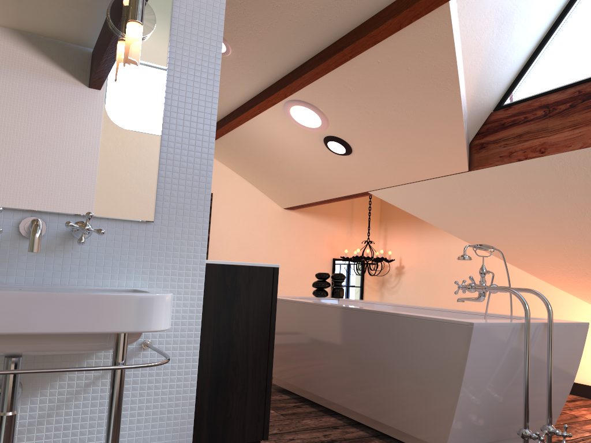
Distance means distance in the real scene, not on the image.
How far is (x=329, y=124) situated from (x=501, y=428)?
2269 mm

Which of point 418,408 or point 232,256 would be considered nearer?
point 418,408

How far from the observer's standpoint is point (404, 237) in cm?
585

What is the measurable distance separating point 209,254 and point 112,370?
4132 mm

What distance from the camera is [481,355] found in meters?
2.15

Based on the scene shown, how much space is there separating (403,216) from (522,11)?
326cm

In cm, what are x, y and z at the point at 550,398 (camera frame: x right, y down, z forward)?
(113, 69, 227)

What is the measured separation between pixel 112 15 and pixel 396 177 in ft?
9.06

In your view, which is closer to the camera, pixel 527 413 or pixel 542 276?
pixel 527 413

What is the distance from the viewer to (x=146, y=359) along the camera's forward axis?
1441mm

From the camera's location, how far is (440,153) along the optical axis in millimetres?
3348

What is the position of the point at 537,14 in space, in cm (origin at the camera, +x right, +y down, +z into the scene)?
(134, -126, 284)

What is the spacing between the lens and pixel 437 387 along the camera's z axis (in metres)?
2.26

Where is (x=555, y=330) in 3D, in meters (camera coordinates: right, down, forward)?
(1.20, 0.41, 2.36)

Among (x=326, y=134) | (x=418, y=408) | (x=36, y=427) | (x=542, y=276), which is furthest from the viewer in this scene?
(x=326, y=134)

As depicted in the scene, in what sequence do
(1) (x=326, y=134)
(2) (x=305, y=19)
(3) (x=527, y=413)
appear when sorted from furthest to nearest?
(1) (x=326, y=134) → (2) (x=305, y=19) → (3) (x=527, y=413)

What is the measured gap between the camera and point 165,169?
1488 mm

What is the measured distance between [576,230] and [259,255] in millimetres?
3183

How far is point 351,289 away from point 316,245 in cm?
70

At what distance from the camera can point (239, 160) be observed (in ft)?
16.5

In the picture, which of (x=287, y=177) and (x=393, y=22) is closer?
(x=393, y=22)

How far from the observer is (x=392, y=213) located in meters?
6.07

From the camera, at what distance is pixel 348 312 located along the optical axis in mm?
2855
